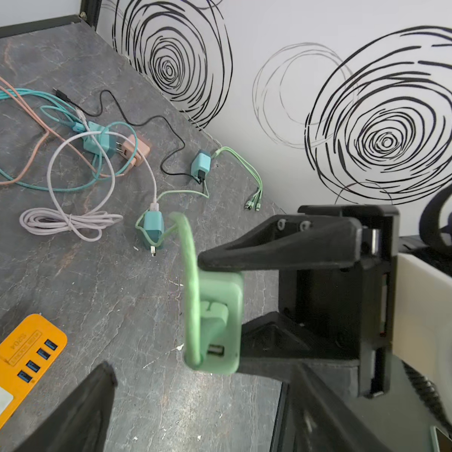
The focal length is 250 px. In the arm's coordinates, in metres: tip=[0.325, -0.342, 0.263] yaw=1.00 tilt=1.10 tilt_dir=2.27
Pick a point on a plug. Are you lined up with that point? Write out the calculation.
Plug: at (214, 324)
Where the gripper would land if lowered vertically: (83, 392)
Offset right in the picture ≈ 0.007 m
Offset up in the picture ≈ 0.019 m
Picture right, in the arm's axes = (cos(yaw), sin(yaw)) = (cos(1.00), sin(1.00)) = (0.540, 0.841)
Picture up, in the arm's axes = (-sin(yaw), cos(yaw)) = (-0.841, 0.540)
Move = offset right × picture right + offset up × picture up = 0.007 × (0.540, 0.841) + 0.019 × (-0.841, 0.540) = (-0.012, 0.016) m
Goal = tip + move = (0.325, -0.342) + (-0.012, 0.016) = (0.313, -0.326) m
Length of the move = √((-0.012)² + 0.016²) = 0.02000 m
Lined up (within 0.02 m)? 0.02000 ≥ 0.02, so no
